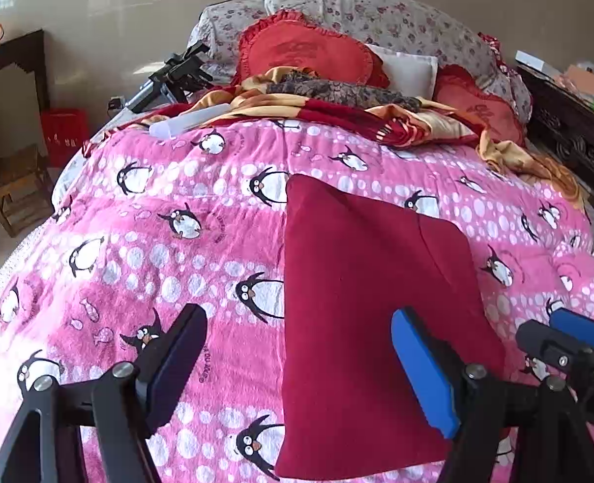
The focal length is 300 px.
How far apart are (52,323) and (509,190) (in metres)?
0.622

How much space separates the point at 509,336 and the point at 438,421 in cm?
28.4

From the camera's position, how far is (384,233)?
26.7 cm

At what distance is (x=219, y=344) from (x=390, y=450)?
0.153 meters

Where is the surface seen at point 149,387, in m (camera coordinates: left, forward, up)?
(0.038, 0.065, -0.038)

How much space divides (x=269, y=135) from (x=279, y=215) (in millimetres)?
126

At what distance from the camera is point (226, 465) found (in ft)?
0.540

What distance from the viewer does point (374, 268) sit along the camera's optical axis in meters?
0.230

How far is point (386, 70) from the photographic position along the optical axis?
0.731 meters

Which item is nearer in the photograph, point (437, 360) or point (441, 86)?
point (437, 360)

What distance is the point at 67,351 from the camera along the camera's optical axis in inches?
6.94

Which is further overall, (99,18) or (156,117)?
(99,18)

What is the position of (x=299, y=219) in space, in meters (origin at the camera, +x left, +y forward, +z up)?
(-0.002, 0.263, 0.019)

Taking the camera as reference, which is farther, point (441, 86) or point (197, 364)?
point (441, 86)

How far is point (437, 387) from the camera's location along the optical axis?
7.1 centimetres

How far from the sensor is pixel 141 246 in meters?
0.262

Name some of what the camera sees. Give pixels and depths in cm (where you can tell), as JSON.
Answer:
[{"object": "wooden chair", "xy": [0, 178]}, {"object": "dark red folded garment", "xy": [370, 315], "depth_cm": 19.9}, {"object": "floral bolster", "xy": [373, 15], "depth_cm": 74.9}, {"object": "rumpled orange-red quilt", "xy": [388, 119], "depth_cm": 45.9}, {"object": "pink penguin blanket", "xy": [173, 237], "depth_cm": 28.1}]

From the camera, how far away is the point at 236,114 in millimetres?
400
